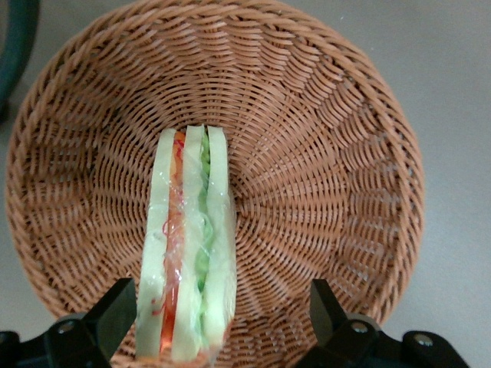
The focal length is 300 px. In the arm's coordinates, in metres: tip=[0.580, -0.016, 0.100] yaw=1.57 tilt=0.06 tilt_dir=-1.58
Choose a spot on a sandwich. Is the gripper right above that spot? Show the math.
Sandwich: at (187, 252)
Going straight down, the gripper lands at: (225, 283)
Error right in the image: about -0.021 m
Error up in the image: about 0.017 m
Image right, in the arm's axes = (cos(yaw), sin(yaw)) = (cos(1.57), sin(1.57)) = (0.001, 1.000)
Image up, in the arm's axes = (-sin(yaw), cos(yaw)) = (-1.000, 0.001)
Move = error right * image right + error up * image up = -0.021 * (0.001, 1.000) + 0.017 * (-1.000, 0.001) = (-0.017, -0.021) m
Goal = tip + move = (0.580, -0.016) + (-0.017, -0.021) = (0.563, -0.037) m
Distance to move = sqrt((-0.017)^2 + (-0.021)^2) = 0.027 m
Lined up (within 0.02 m)? 0.027 >= 0.02, so no
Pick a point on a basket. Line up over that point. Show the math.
Basket: at (330, 154)
Going straight down, the gripper lands at: (225, 283)
Error right in the image: about 0.073 m
Error up in the image: about 0.065 m
Image right, in the arm's axes = (cos(yaw), sin(yaw)) = (cos(1.57), sin(1.57)) = (0.001, 1.000)
Image up, in the arm's axes = (-sin(yaw), cos(yaw)) = (-1.000, 0.001)
Move = error right * image right + error up * image up = 0.073 * (0.001, 1.000) + 0.065 * (-1.000, 0.001) = (-0.065, 0.073) m
Goal = tip + move = (0.580, -0.016) + (-0.065, 0.073) = (0.515, 0.057) m
Distance to move = sqrt((-0.065)^2 + 0.073^2) = 0.098 m
Lined up before moving (within 0.02 m)? 0.098 >= 0.02, so no
